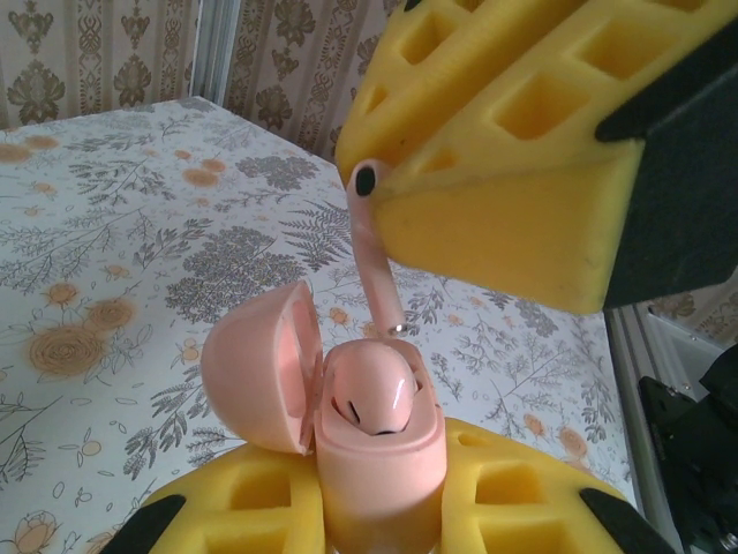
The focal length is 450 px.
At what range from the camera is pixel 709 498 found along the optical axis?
39.1 centimetres

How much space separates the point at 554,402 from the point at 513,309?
0.453ft

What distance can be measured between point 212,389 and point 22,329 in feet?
1.03

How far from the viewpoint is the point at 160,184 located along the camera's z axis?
1.604ft

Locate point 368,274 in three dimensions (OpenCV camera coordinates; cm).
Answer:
(-0.1, -0.1, 8.4)

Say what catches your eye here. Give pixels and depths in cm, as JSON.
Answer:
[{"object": "pink charging case", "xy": [381, 461], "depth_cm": 6.0}]

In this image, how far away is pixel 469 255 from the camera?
7.2 centimetres

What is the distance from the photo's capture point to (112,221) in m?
0.41

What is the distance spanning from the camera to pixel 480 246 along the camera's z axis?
6.9 cm

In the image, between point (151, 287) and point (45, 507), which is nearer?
point (45, 507)

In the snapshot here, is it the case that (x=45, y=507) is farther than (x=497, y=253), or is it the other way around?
(x=45, y=507)

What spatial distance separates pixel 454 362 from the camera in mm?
430

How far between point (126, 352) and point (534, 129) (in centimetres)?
32.4

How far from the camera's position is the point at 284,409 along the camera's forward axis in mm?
61

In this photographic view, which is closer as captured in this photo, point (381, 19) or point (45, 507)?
point (45, 507)

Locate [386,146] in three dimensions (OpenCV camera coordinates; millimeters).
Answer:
(3, -24, 82)

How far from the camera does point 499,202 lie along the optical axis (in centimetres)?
6.1

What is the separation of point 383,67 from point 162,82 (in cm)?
71.2
